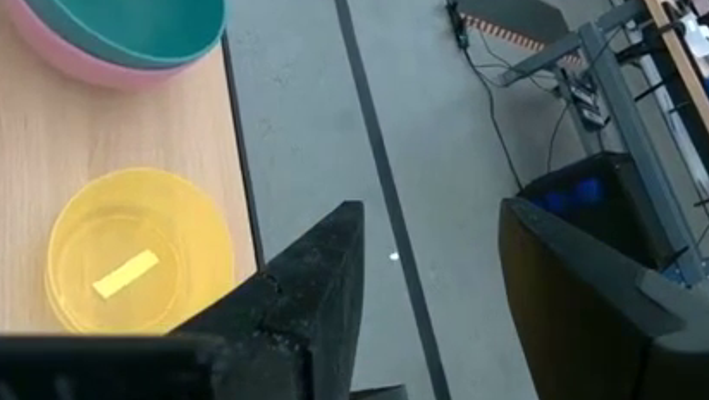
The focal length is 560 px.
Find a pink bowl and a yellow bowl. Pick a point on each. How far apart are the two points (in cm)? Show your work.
Pink bowl: pixel (95, 71), depth ≈ 36.9 cm
Yellow bowl: pixel (141, 262), depth ≈ 38.5 cm
Gap across the image ≈ 13.4 cm
Depth gap = 38.5 - 36.9 = 1.6 cm
Total distance = √(gap across the image² + depth gap²) = √(13.4² + 1.6²) = 13.5 cm
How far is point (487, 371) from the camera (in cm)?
186.8
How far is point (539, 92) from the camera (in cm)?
306.8
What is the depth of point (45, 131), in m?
0.38
